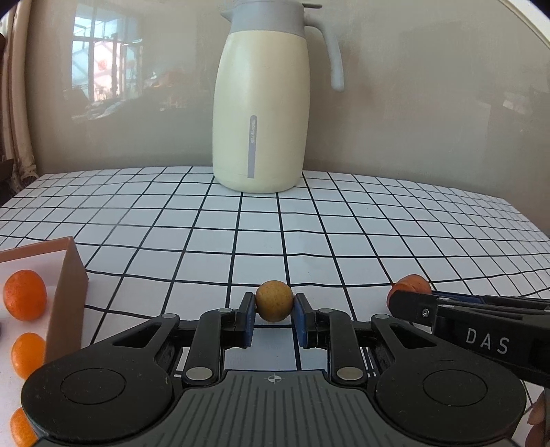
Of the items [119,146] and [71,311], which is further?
[119,146]

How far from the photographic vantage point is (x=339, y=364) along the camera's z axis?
0.065 meters

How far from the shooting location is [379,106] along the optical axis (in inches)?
15.52

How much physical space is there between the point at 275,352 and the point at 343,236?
156 millimetres

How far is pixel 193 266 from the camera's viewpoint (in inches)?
8.30

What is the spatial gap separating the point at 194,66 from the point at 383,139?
363 millimetres

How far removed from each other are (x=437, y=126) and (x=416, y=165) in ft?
0.326

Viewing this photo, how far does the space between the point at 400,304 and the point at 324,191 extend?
240mm

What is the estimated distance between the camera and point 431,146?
1.417 feet

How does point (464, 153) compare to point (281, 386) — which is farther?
point (464, 153)

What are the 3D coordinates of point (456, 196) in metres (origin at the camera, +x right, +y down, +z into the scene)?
(0.367, -0.085, 0.421)

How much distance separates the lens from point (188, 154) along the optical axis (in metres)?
0.431

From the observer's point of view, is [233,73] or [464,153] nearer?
[233,73]

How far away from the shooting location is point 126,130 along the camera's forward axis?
396mm

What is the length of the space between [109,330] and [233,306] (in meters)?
0.094

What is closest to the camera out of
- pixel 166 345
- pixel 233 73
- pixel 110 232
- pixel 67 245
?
pixel 166 345

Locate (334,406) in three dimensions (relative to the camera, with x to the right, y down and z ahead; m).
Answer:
(0.014, 0.039, 0.049)

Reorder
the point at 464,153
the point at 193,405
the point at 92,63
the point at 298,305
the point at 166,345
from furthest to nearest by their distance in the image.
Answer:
the point at 464,153, the point at 92,63, the point at 298,305, the point at 166,345, the point at 193,405

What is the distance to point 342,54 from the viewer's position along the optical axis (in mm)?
345

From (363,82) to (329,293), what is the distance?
1.239 feet

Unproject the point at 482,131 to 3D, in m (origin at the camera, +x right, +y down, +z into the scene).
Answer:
(0.475, -0.244, 0.405)

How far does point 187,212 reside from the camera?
0.931 feet

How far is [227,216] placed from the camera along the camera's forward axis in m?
0.282
